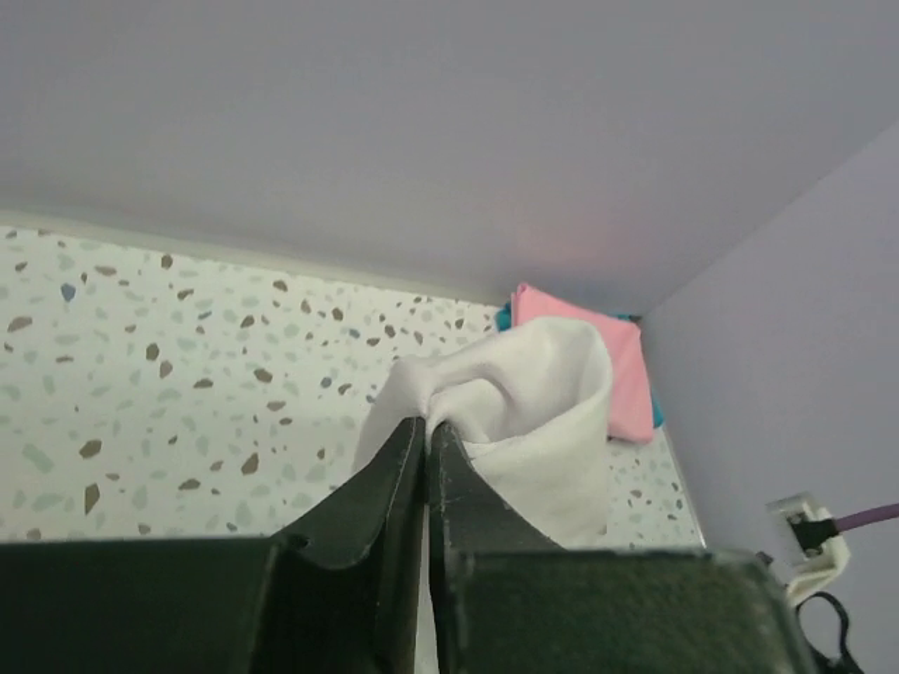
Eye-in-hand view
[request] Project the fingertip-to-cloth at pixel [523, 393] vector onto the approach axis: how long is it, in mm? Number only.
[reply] 20
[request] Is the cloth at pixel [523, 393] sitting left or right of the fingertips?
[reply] right
